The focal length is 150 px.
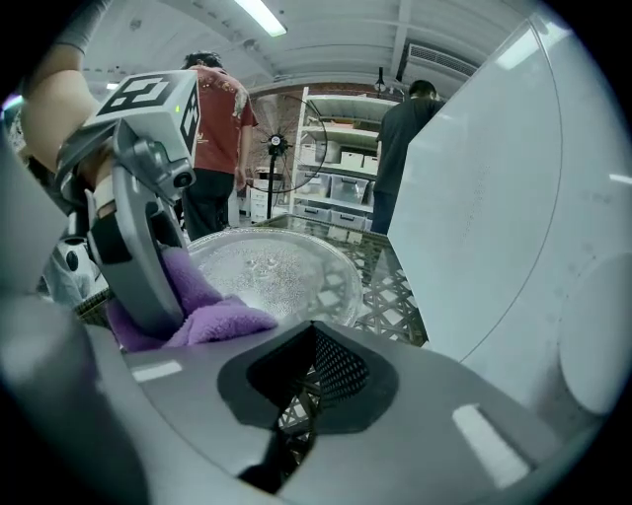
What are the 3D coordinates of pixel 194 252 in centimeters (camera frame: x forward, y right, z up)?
(19.9, -19.4, -0.4)

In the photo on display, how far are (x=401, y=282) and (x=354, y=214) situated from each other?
64.38 inches

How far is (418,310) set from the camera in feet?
0.558

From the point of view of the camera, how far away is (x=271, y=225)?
39.1 cm

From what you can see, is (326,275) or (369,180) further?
(369,180)

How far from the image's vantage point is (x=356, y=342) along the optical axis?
0.073 meters

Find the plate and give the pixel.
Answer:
(272, 271)

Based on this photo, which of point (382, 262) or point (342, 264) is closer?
point (342, 264)

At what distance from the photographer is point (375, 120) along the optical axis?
163.6 cm

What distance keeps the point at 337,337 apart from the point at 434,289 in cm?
10.5

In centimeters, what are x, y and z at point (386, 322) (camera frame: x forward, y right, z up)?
(15.3, 8.2, -8.4)

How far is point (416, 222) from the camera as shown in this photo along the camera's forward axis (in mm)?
198

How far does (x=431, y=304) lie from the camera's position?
0.368 feet

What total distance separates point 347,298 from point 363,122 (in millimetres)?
2551

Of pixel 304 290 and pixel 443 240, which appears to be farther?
pixel 304 290

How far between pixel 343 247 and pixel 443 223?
0.228 metres

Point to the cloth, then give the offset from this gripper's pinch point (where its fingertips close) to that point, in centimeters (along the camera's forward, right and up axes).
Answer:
(202, 314), offset (-3.6, -5.9, 1.5)

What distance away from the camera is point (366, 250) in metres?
0.337

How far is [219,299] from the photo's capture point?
0.303 ft
